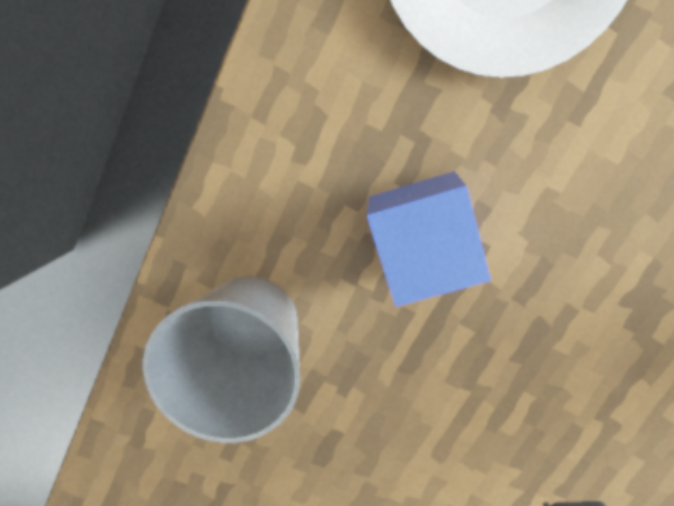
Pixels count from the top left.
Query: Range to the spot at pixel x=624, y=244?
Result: It's roughly 0.390 m from the lens.
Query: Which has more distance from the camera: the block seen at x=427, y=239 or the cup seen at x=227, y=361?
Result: My answer is the cup.
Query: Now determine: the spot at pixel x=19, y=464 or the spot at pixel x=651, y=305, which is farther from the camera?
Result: My answer is the spot at pixel x=19, y=464.
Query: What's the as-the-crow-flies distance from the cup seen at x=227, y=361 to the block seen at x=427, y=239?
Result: Estimated: 0.173 m.
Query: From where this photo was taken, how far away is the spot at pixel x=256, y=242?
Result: Roughly 0.409 m from the viewpoint.
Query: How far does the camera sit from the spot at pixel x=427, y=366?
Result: Looks like 0.425 m.
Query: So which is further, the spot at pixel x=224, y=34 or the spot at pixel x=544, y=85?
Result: The spot at pixel x=224, y=34 is farther.
